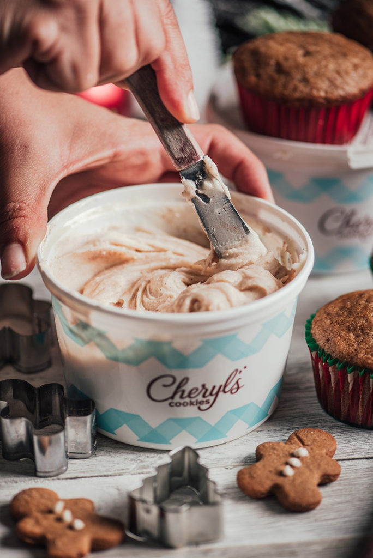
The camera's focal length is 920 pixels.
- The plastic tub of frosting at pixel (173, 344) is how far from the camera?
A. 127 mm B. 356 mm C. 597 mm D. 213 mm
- B
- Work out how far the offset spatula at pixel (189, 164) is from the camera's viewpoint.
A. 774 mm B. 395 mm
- B
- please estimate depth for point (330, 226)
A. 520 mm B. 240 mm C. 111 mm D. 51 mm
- A
